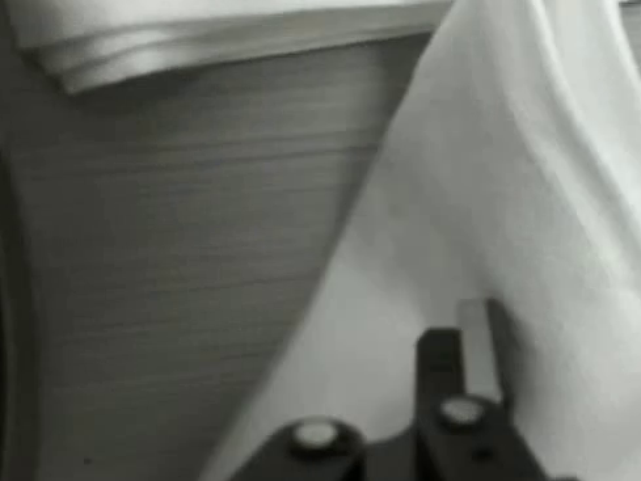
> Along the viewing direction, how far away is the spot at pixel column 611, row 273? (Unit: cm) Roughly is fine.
15 cm.
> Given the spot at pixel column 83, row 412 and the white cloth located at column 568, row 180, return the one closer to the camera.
The white cloth located at column 568, row 180.
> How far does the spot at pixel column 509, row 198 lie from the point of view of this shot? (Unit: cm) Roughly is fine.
16 cm.
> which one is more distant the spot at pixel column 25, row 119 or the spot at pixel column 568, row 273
The spot at pixel column 25, row 119.
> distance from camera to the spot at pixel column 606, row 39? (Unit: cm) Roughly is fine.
16 cm.
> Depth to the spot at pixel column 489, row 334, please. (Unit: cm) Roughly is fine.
15 cm.
